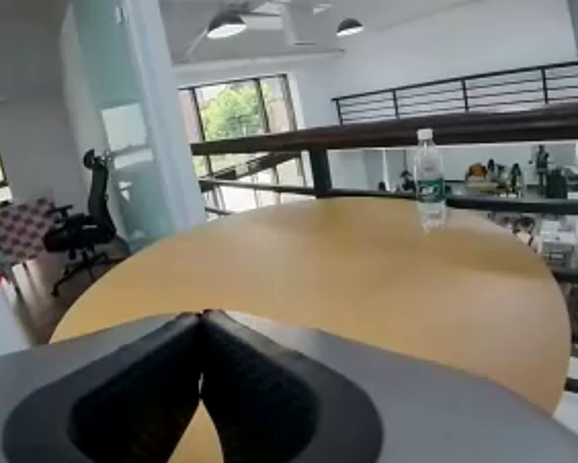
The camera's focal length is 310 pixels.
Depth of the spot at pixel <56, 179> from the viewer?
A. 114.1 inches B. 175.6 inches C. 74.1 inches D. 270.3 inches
A. 114.1 inches
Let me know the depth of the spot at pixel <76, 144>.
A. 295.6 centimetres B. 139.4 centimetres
A. 295.6 centimetres
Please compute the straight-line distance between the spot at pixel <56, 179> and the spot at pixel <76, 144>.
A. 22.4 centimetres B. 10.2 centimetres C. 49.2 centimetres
C. 49.2 centimetres
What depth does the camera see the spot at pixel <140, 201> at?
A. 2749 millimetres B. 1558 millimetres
B. 1558 millimetres
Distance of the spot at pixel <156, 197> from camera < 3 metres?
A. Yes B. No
A. Yes
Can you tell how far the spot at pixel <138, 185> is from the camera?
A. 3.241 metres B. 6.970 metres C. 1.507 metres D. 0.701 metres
C. 1.507 metres
